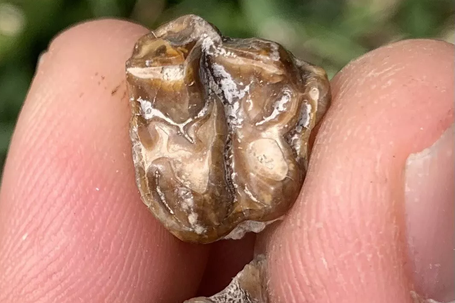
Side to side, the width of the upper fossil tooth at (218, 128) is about 0.5 in.
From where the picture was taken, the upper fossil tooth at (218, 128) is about 3.1 in away.
